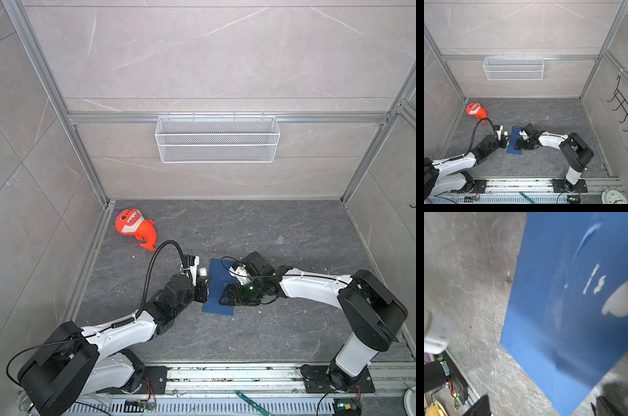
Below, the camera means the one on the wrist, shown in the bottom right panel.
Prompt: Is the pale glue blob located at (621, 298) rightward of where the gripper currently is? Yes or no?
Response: Yes

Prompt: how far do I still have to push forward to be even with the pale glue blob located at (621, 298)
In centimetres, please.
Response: 1.2 centimetres

